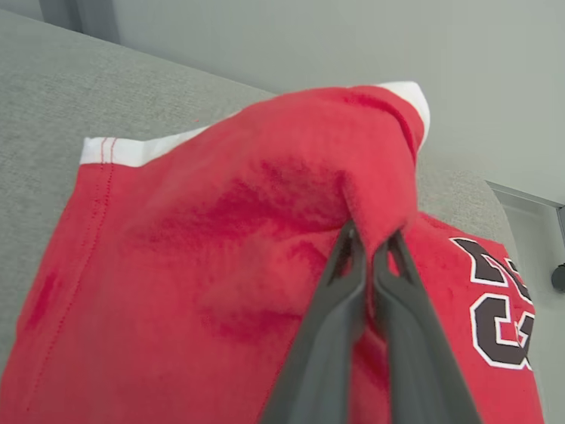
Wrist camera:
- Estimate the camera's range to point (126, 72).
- I'd say 28.1 cm.
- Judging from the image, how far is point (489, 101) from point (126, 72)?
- Roughly 52.6 cm in a straight line.
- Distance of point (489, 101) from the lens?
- Maybe 55.4 cm.
